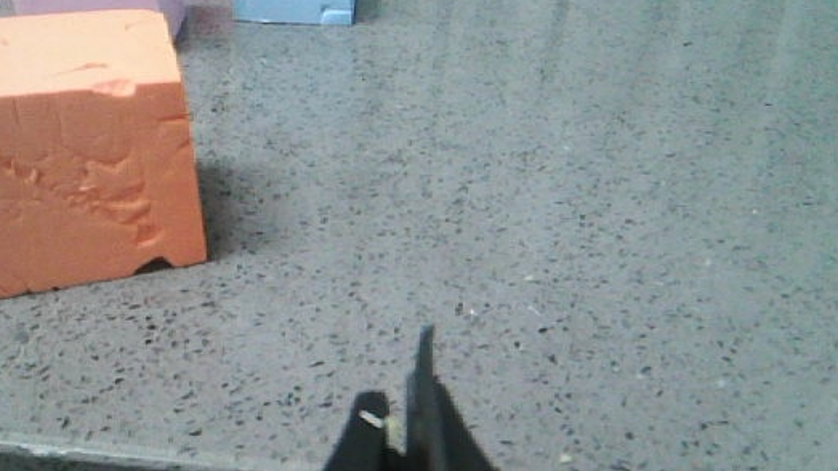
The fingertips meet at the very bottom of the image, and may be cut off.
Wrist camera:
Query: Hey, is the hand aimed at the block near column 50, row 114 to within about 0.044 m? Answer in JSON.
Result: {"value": false}
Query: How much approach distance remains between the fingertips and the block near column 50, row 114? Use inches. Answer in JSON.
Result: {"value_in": 3.9}
